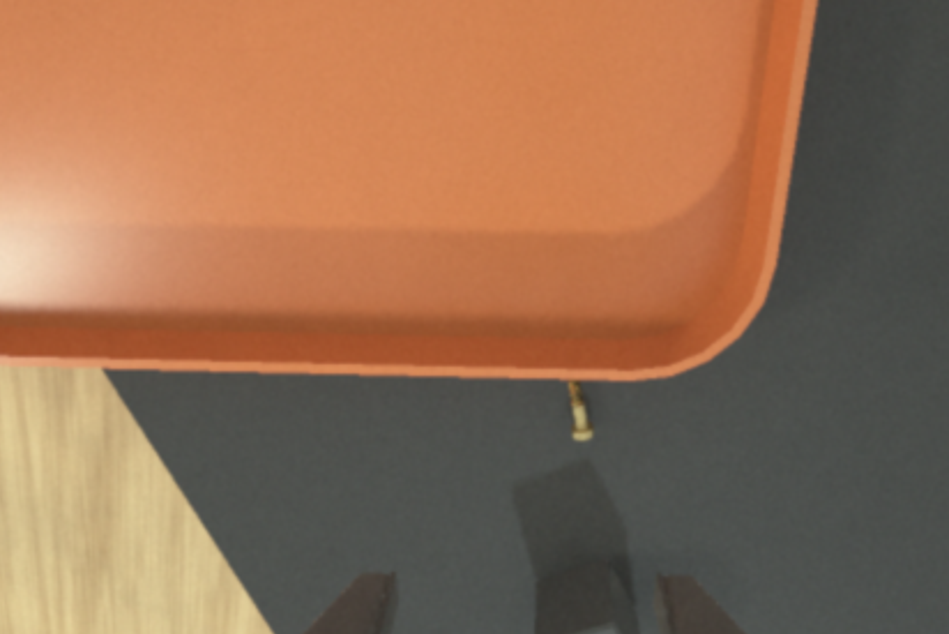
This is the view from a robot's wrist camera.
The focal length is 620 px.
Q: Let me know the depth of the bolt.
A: 20.5 cm
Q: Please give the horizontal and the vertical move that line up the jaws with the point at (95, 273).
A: left 13.5 cm, then up 3.6 cm
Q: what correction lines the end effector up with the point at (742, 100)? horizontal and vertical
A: right 5.9 cm, then up 8.8 cm
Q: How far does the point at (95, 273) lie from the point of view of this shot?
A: 19.4 cm
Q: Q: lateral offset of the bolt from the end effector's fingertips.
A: right 1.8 cm
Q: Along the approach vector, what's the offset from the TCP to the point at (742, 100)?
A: 8.0 cm
